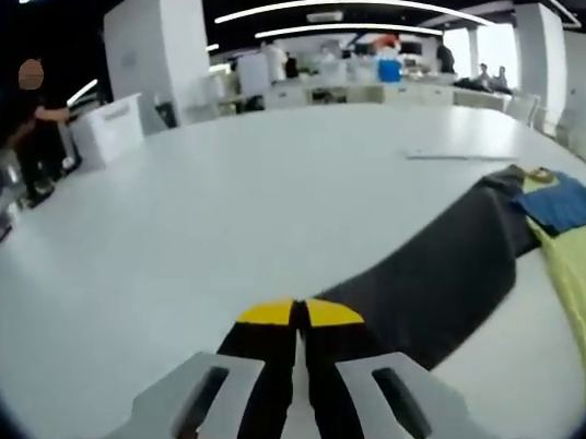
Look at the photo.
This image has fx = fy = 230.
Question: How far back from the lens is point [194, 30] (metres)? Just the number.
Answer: 1.93

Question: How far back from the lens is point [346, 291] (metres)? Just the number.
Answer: 0.17

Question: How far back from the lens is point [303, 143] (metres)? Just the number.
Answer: 0.47

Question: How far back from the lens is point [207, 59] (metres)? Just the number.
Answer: 2.33

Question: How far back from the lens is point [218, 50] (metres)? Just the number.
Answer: 4.83

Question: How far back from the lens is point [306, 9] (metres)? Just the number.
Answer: 3.83

